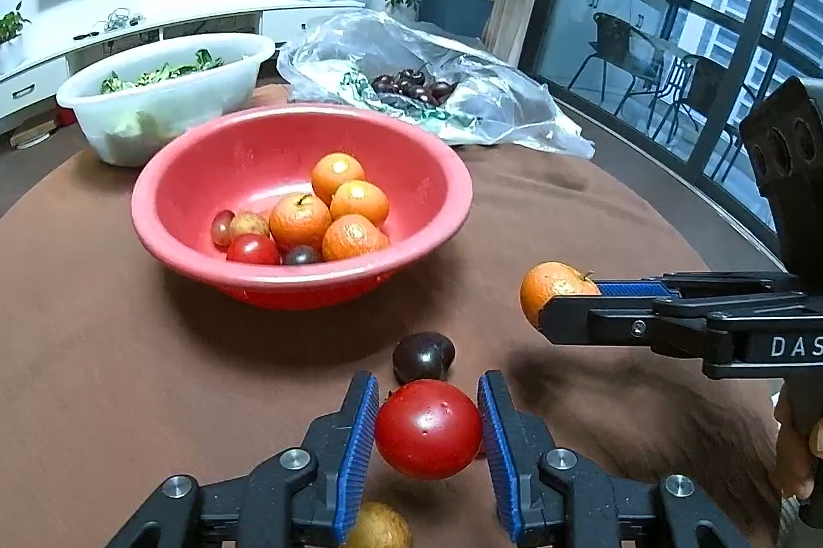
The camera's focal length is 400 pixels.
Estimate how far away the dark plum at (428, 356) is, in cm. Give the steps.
Real size ≈ 3.0 cm
Opposite edges: (392, 361), (455, 353)
Apparent size = √((455 − 392)² + (361 − 353)²) = 64 px
Distance from the camera = focal length × real size / apparent size = 400 × 3.0 / 64 = 18.8 cm
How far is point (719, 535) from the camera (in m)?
0.049
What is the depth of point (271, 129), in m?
0.269
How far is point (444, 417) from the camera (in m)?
0.111
